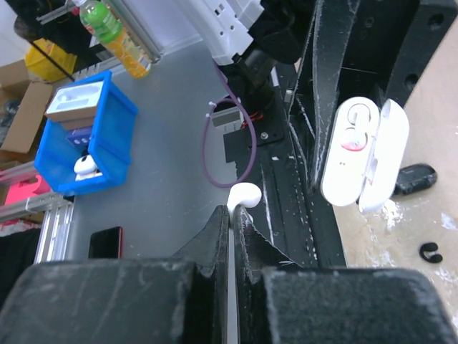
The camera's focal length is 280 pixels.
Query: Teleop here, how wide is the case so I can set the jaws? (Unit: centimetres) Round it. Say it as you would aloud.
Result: Four centimetres.
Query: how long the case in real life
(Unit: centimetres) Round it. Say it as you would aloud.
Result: Six centimetres.
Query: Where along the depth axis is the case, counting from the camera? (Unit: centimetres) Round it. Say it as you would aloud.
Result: Seventeen centimetres.
